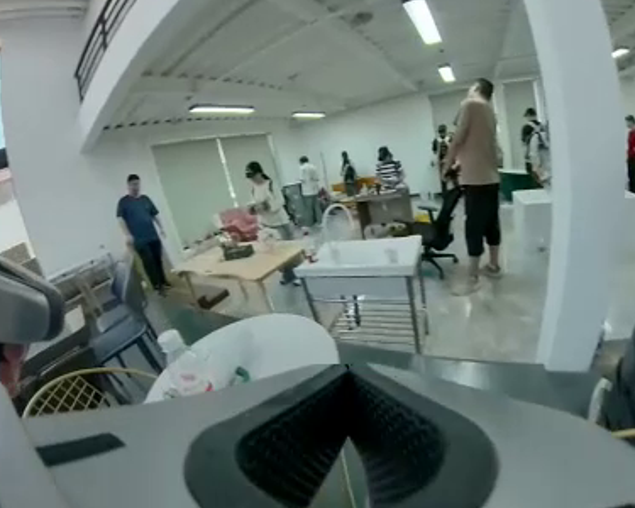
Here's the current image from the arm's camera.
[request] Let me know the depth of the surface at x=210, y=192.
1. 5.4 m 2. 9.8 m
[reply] 1
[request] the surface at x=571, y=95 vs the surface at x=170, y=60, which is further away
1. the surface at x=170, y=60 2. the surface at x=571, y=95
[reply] 1
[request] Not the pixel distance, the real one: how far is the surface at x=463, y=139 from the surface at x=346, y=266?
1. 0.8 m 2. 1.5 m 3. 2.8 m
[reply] 2
